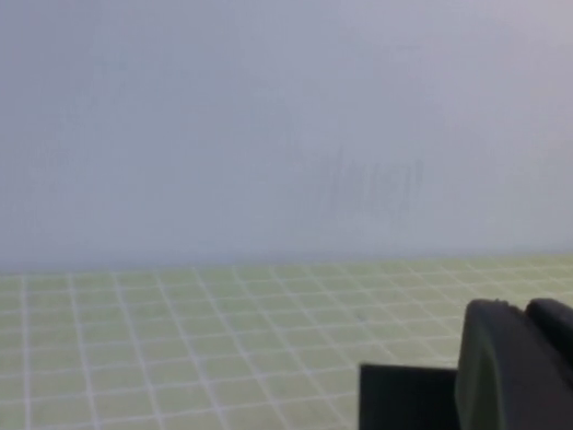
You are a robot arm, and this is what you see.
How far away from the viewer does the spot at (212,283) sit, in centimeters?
75.2 centimeters, roughly.
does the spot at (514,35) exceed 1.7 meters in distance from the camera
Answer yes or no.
no
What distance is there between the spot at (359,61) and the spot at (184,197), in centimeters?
That's roughly 26.0 centimeters.
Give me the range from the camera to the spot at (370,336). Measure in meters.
Its depth is about 0.669 meters.
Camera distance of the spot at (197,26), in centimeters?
Looks like 69.7 centimeters.
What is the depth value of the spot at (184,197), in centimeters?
77.0 centimeters or so.
